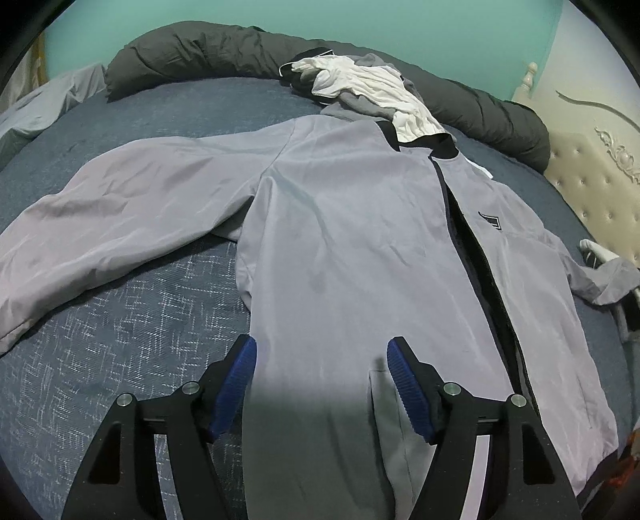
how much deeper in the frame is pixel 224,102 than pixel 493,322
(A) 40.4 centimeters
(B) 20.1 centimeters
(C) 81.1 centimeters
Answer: B
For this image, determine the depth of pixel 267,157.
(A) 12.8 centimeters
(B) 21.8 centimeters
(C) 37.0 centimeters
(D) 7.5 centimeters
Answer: B
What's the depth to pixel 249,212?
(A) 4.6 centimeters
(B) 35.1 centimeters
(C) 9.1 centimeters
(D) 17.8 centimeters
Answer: D
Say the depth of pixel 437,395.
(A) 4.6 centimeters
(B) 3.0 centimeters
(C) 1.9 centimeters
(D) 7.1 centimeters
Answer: D
